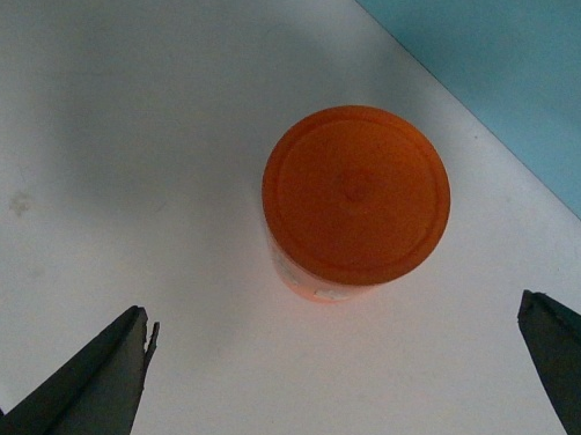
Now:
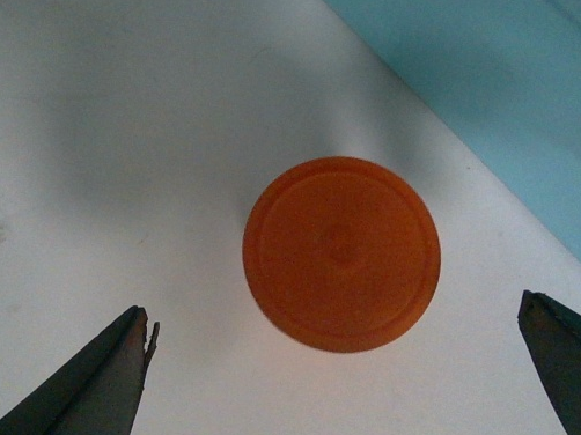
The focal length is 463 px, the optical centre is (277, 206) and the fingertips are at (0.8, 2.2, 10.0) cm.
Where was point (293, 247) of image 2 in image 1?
[310, 188]
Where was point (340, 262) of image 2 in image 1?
[356, 201]
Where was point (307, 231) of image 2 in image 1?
[324, 173]
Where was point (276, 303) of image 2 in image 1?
[295, 241]
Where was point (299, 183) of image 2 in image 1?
[316, 129]
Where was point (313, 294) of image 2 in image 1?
[330, 231]
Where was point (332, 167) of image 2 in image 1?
[348, 114]
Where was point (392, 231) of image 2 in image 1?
[403, 173]
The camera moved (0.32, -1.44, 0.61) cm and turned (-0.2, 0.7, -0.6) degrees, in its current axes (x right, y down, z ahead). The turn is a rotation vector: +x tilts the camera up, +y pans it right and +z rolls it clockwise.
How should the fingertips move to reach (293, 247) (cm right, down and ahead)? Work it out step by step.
Match in image 1: (310, 188)
Lens distortion: small
Without the rotation = (310, 188) rotated by (0.2, -0.7, 0.6) degrees = (305, 187)
Shift in y = 187 - 247 = -60 px
Pixels from centre = 187 - 206 = -19 px
Depth = (focal length * move down - pixels from centre * move ahead) / shift = (463 * (-1.44) - (-19) * 0.61) / (-60) = (-666.72 - (-11.59)) / (-60) = -655.13 / (-60) = 10.9 cm
Right of the camera = (x - centre x) * depth / focal length = (293 - 277) * 10.9 / 463 = 0.4 cm
Down from the camera = (y - centre y) * depth / focal length = (247 - 206) * 10.9 / 463 = 1.0 cm
From the fingertips = (right, down, depth) - fingertips = (0.4, 1.0, 10.9) - (0.8, 2.2, 10.0) = (-0.4, -1.2, 0.9) cm
Between the fingers? maybe
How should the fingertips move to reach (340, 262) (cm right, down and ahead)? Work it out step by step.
Match in image 1: (356, 201)
Lens distortion: small
Without the rotation = (356, 201) rotated by (0.2, -0.7, 0.6) degrees = (350, 200)
Shift in y = 200 - 262 = -62 px
Pixels from centre = 200 - 206 = -6 px
Depth = (focal length * move down - pixels from centre * move ahead) / shift = (463 * (-1.44) - (-6) * 0.61) / (-62) = (-666.72 - (-3.66)) / (-62) = -663.06 / (-62) = 10.7 cm
Right of the camera = (x - centre x) * depth / focal length = (340 - 277) * 10.7 / 463 = 1.5 cm
Down from the camera = (y - centre y) * depth / focal length = (262 - 206) * 10.7 / 463 = 1.3 cm
From the fingertips = (right, down, depth) - fingertips = (1.5, 1.3, 10.7) - (0.8, 2.2, 10.0) = (0.7, -0.9, 0.7) cm
Between the fingers? maybe
